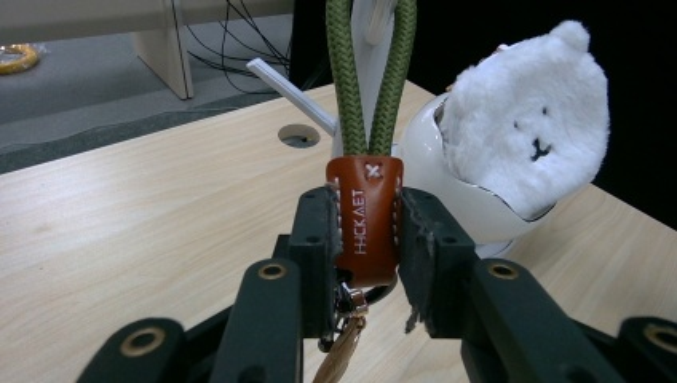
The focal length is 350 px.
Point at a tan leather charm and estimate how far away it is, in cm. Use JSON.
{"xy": [363, 176], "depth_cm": 9.4}
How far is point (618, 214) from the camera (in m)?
0.384
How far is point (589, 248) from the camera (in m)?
0.339
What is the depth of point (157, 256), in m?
0.263
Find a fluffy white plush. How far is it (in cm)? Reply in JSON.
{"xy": [526, 120], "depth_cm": 25.0}
